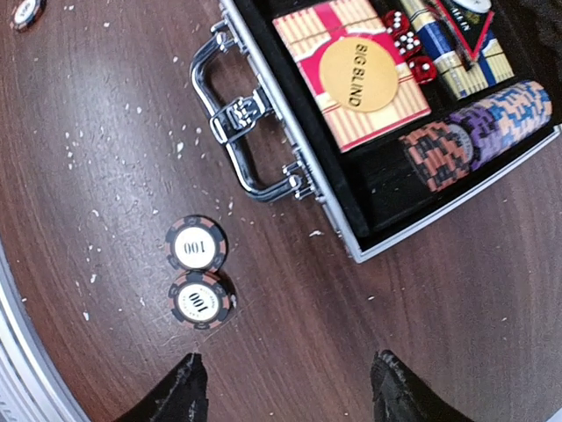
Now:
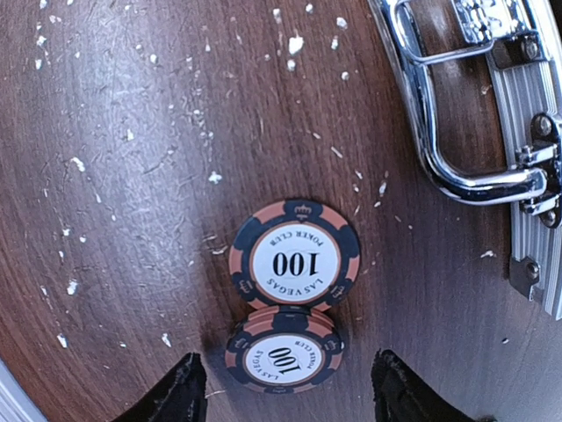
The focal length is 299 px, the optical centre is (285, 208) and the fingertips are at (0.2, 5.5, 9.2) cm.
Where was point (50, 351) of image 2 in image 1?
[78, 325]
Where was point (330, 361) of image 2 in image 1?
[223, 302]
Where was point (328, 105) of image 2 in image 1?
[197, 171]
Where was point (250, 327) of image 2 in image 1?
[176, 281]
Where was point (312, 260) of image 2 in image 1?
[201, 244]
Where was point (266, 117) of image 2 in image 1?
[172, 182]
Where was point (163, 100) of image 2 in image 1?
[130, 180]
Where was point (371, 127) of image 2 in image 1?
[219, 177]
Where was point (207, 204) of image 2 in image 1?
[153, 224]
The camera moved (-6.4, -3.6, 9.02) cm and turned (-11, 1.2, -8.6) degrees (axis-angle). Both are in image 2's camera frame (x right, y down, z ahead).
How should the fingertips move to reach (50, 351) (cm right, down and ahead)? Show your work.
Same point in image 1: (78, 325)
Lens distortion: too large to triangulate
Depth ≈ 9.7 cm
Right of the camera ≈ -10.9 cm
Down from the camera ≈ 6.5 cm
Offset = (right, down, depth) - fingertips = (-10.9, 6.5, 9.7) - (0.2, 5.5, 9.2) = (-11.1, 1.0, 0.5) cm
Would the fingertips close on that exact spot? no
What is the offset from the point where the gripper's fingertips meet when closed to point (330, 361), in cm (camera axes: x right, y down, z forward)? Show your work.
Same point in image 1: (223, 302)
Lens distortion: noticeable, but triangulation still works here
With the camera's turn undone = (223, 302) rotated by (11, -1.2, 8.6) degrees = (210, 232)
Disparity in y = 232 - 361 = -129 px
Pixels from centre = 232 - 208 = 24 px
Depth = (focal length * move down - pixels from centre * move ahead) / disparity = (299 * (-3.6) - 24 * 9.02) / (-129) = (-1076.4 - 216.48) / (-129) = -1292.88 / (-129) = 10.0 cm
Right of the camera ≈ 1.7 cm
Down from the camera ≈ 5.6 cm
Offset = (right, down, depth) - fingertips = (1.7, 5.6, 10.0) - (0.2, 5.5, 9.2) = (1.5, 0.1, 0.8) cm
Would the fingertips close on that exact spot? maybe
